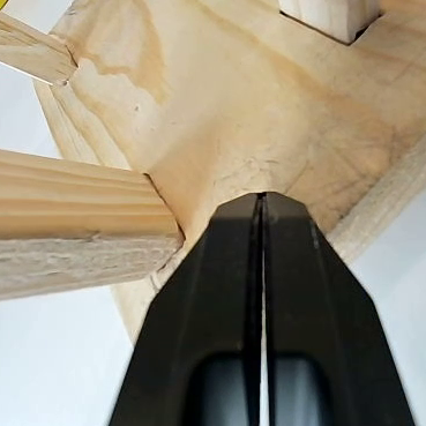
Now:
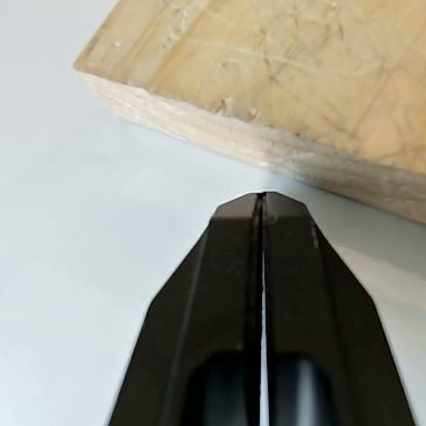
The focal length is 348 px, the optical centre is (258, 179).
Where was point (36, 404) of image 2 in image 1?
out of view
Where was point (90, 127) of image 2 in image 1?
hidden
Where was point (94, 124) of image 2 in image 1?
hidden
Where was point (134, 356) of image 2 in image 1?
on the gripper
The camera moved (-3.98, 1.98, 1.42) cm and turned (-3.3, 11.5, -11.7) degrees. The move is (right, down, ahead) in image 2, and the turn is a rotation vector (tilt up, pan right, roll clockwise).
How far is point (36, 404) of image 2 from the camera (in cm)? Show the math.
In image 1: out of view, so can't triangulate
Depth ≈ 10.0 cm
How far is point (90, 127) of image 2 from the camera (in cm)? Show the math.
In image 1: hidden, so can't triangulate
Depth ≈ 13.8 cm
